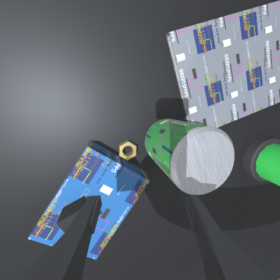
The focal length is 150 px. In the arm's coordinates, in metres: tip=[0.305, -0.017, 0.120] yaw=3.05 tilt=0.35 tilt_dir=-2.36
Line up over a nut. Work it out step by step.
Nut: at (129, 154)
Going straight down, the gripper lands at: (123, 151)
Error right in the picture ≈ 0.007 m
Error up in the picture ≈ -0.003 m
Picture right, in the arm's axes = (cos(yaw), sin(yaw)) = (cos(3.05), sin(3.05)) = (-0.996, 0.091)
Picture up, in the arm's axes = (-sin(yaw), cos(yaw)) = (-0.091, -0.996)
Move = error right · picture right + error up · picture up = 0.007 · (-0.996, 0.091) + (-0.003) · (-0.091, -0.996) = (-0.007, 0.004) m
Goal = tip + move = (0.305, -0.017) + (-0.007, 0.004) = (0.298, -0.013) m
Length of the move = √((-0.007)² + 0.004²) = 0.008 m
Lined up before moving (within 0.02 m)? 0.008 < 0.02, so yes
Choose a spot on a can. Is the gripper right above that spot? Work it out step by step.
Can: at (190, 154)
Going straight down, the gripper lands at: (123, 151)
Error right in the picture ≈ 0.053 m
Error up in the picture ≈ 0.025 m
Picture right, in the arm's axes = (cos(yaw), sin(yaw)) = (cos(3.05), sin(3.05)) = (-0.996, 0.091)
Picture up, in the arm's axes = (-sin(yaw), cos(yaw)) = (-0.091, -0.996)
Move = error right · picture right + error up · picture up = 0.053 · (-0.996, 0.091) + 0.025 · (-0.091, -0.996) = (-0.055, -0.020) m
Goal = tip + move = (0.305, -0.017) + (-0.055, -0.020) = (0.250, -0.037) m
Length of the move = √((-0.055)² + (-0.020)²) = 0.059 m
Lined up (within 0.02 m)? 0.059 ≥ 0.02, so no
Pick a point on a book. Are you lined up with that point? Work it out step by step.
Book: at (238, 62)
Going straight down, the gripper lands at: (123, 151)
Error right in the picture ≈ 0.189 m
Error up in the picture ≈ 0.137 m
Picture right, in the arm's axes = (cos(yaw), sin(yaw)) = (cos(3.05), sin(3.05)) = (-0.996, 0.091)
Picture up, in the arm's axes = (-sin(yaw), cos(yaw)) = (-0.091, -0.996)
Move = error right · picture right + error up · picture up = 0.189 · (-0.996, 0.091) + 0.137 · (-0.091, -0.996) = (-0.201, -0.119) m
Goal = tip + move = (0.305, -0.017) + (-0.201, -0.119) = (0.104, -0.136) m
Length of the move = √((-0.201)² + (-0.119)²) = 0.234 m
Lined up (within 0.02 m)? 0.234 ≥ 0.02, so no
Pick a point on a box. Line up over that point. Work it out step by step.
Box: at (94, 181)
Going straight down, the gripper lands at: (123, 151)
Error right in the picture ≈ -0.045 m
Error up in the picture ≈ -0.026 m
Picture right, in the arm's axes = (cos(yaw), sin(yaw)) = (cos(3.05), sin(3.05)) = (-0.996, 0.091)
Picture up, in the arm's axes = (-sin(yaw), cos(yaw)) = (-0.091, -0.996)
Move = error right · picture right + error up · picture up = -0.045 · (-0.996, 0.091) + (-0.026) · (-0.091, -0.996) = (0.047, 0.022) m
Goal = tip + move = (0.305, -0.017) + (0.047, 0.022) = (0.352, 0.005) m
Length of the move = √(0.047² + 0.022²) = 0.052 m
Lined up before moving (within 0.02 m)? 0.052 ≥ 0.02, so no
